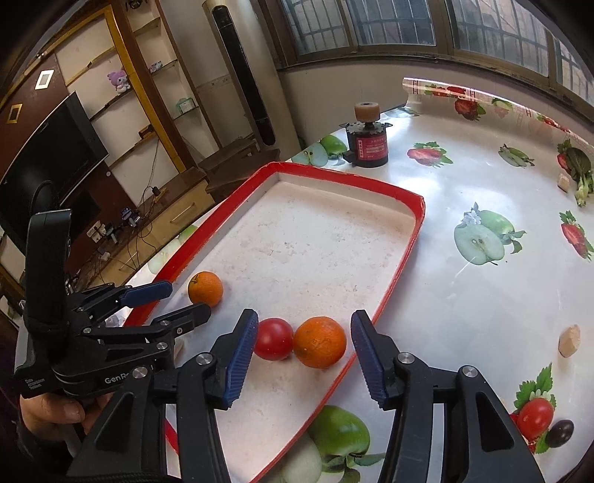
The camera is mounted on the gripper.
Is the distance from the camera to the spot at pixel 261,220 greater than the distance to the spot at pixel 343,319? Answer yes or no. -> Yes.
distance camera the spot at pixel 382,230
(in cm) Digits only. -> 21.7
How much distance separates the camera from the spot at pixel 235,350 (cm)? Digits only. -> 8.6
